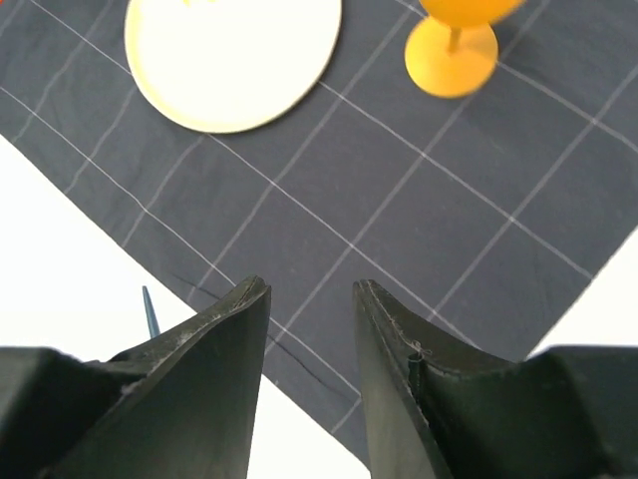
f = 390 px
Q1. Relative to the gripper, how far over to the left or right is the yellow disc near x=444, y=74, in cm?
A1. 10.9 centimetres to the right

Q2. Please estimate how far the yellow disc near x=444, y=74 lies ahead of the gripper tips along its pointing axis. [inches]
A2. 9.2 inches

